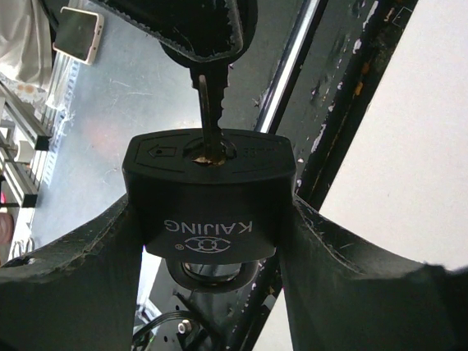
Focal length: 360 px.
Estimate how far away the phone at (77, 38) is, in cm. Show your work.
True size: about 8.1 cm
Endpoints: (73, 59), (83, 10)
Size in the image = sqrt((83 - 73)^2 + (59 - 10)^2) = 50 px
Depth = focal length * true size / size in the image = 360 * 8.1 / 50 = 58.3 cm
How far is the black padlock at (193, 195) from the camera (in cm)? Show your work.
True size: about 5.4 cm
Endpoints: (128, 194), (291, 198)
Size in the image = sqrt((291 - 128)^2 + (198 - 194)^2) = 163 px
Depth = focal length * true size / size in the image = 360 * 5.4 / 163 = 11.9 cm
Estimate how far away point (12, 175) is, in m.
0.732
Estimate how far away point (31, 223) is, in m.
0.693
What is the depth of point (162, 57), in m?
0.425
